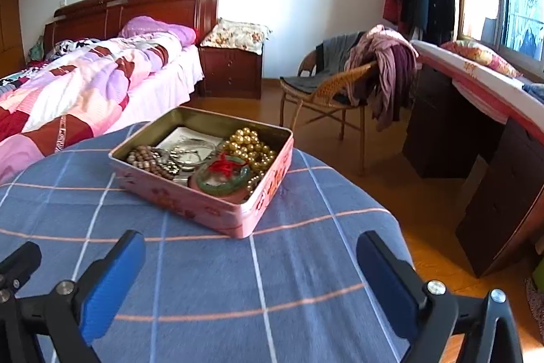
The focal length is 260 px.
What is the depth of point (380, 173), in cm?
135.0
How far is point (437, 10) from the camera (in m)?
1.331
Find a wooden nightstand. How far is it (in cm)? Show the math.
Pixel: (231, 70)
Endpoints: (203, 71), (261, 74)
Apparent span = √((261 - 203)² + (74 - 71)²) = 58 px
Physical span ≈ 49.3 cm
Distance = focal length · physical span / apparent span = 260 · 49.3 / 58 = 221.0 cm
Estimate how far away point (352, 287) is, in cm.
19.6
